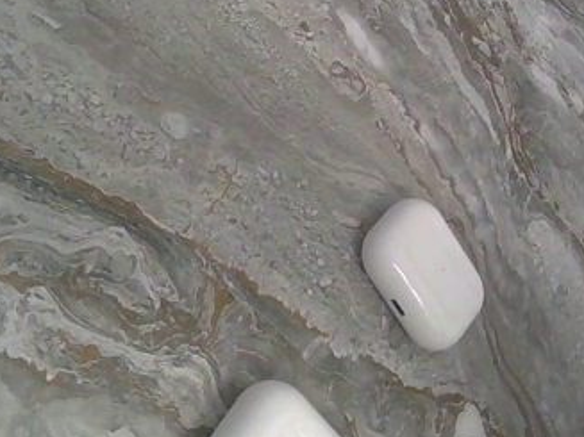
<question>How far into the scene is the spot at [249, 321], counting from the camera? I need it in centimetres. Tell me briefly.</question>
<answer>24.6 cm.</answer>
<question>How far into the scene is the spot at [418, 318], counting from the camera? I need it in centimetres. Tell me briefly.</question>
<answer>27.9 cm.</answer>
<question>How far into the scene is the spot at [84, 250], counting from the camera? I need it in centimetres. Tell me briefly.</question>
<answer>21.5 cm.</answer>
